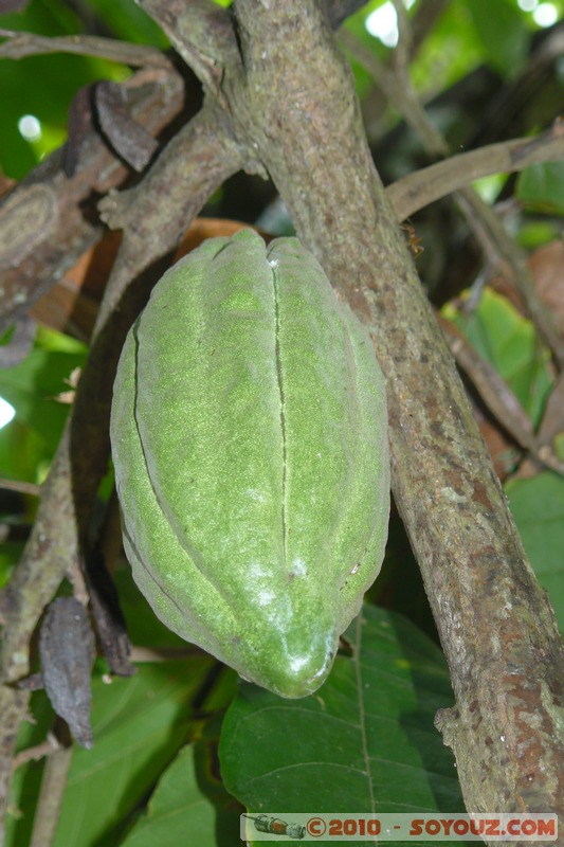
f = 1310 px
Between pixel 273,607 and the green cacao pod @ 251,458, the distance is 47mm.
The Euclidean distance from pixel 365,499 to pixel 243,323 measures 72mm.
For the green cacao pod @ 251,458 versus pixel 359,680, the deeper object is pixel 359,680.
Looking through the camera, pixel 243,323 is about 443mm away.
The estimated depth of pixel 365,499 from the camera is 439mm.
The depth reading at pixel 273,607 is 413mm.
